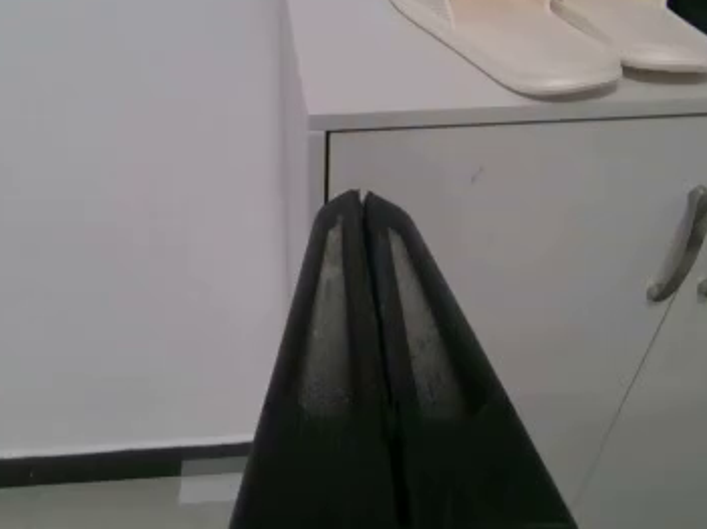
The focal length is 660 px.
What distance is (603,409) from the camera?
19.59 inches

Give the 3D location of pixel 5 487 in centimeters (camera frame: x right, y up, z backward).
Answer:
(-46.1, -29.5, -83.1)

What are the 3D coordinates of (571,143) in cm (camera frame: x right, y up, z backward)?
(10.8, 6.1, -33.2)

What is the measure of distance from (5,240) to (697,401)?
61.3cm

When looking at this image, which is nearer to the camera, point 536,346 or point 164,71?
point 536,346

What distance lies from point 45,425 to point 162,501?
0.601 ft

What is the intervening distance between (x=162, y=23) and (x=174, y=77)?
0.05m

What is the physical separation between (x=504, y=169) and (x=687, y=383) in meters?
0.26

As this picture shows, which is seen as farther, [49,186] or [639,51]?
[49,186]

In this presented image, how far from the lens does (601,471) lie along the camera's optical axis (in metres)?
0.56

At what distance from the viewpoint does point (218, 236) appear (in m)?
0.64

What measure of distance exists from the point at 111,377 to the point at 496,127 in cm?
58.7

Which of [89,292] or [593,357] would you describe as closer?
[593,357]

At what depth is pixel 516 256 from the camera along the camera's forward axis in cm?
37.6

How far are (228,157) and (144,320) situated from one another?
0.22 metres

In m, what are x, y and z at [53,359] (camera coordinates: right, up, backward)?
(-0.339, -0.107, -0.711)

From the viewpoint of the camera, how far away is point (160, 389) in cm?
76.9

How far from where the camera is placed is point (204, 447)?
2.771 feet

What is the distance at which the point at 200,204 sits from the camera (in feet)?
2.00

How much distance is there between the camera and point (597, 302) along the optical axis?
415mm

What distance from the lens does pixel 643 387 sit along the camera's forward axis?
0.48 metres

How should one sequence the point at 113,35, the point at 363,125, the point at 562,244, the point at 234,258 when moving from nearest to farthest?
the point at 363,125 → the point at 562,244 → the point at 113,35 → the point at 234,258

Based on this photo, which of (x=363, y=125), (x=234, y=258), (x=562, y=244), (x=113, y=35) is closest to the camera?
(x=363, y=125)
